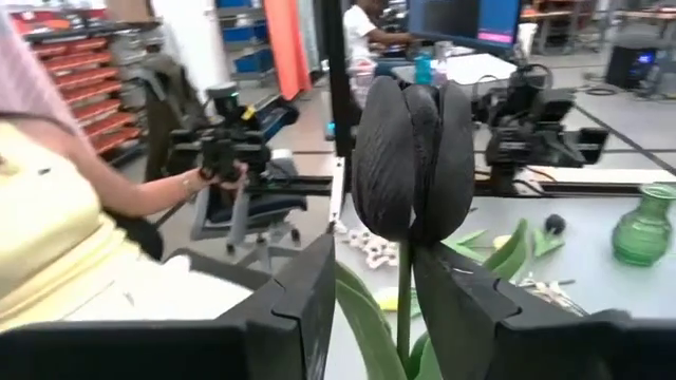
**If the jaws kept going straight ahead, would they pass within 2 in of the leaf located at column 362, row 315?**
Yes.

